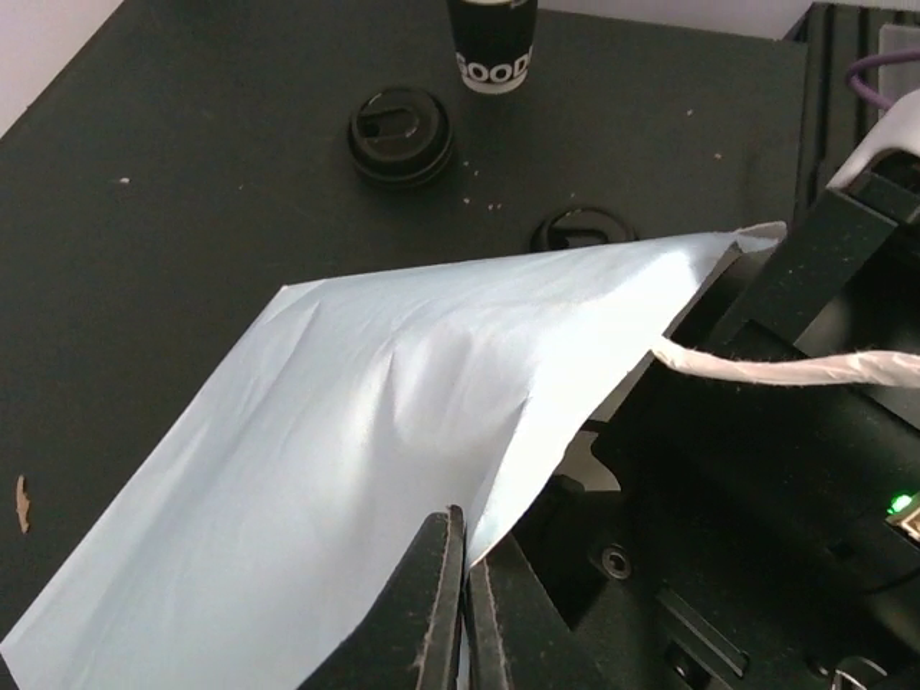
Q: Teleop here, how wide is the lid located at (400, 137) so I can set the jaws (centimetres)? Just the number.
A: 8.0
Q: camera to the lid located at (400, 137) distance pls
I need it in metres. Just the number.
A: 0.441
